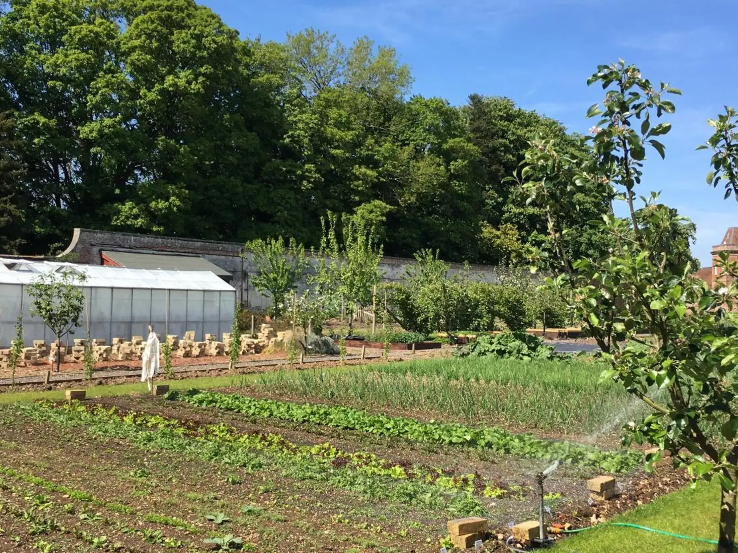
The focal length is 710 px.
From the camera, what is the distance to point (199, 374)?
59.8 ft

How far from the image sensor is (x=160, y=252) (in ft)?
105

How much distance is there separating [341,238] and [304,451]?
34778 mm

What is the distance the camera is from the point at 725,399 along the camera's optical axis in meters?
3.81

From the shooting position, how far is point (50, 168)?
37.2m

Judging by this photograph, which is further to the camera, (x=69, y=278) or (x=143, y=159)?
(x=143, y=159)

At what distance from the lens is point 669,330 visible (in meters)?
4.00

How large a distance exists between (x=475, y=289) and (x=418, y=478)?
912 inches

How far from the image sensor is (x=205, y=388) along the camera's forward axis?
15470mm

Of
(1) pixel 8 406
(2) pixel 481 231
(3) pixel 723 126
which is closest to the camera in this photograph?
(3) pixel 723 126

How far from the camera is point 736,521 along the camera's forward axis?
6.66 meters

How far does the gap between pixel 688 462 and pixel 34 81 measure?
39001 mm

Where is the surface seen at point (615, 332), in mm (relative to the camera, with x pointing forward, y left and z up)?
(4303, -1457, -330)

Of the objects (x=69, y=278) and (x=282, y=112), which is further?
(x=282, y=112)

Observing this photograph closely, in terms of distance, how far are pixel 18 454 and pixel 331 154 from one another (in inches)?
1466

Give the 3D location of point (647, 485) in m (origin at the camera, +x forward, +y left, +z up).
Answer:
(7.95, -3.05, -2.30)

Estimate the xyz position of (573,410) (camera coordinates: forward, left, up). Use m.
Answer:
(11.53, -3.25, -2.14)

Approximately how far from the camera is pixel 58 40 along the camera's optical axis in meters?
37.1

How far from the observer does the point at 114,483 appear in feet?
24.7

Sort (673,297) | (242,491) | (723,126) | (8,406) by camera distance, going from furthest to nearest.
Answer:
(8,406) > (242,491) > (723,126) > (673,297)

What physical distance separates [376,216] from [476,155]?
11.4 metres

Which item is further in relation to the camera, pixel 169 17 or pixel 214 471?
pixel 169 17

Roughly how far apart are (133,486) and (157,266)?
23778 millimetres
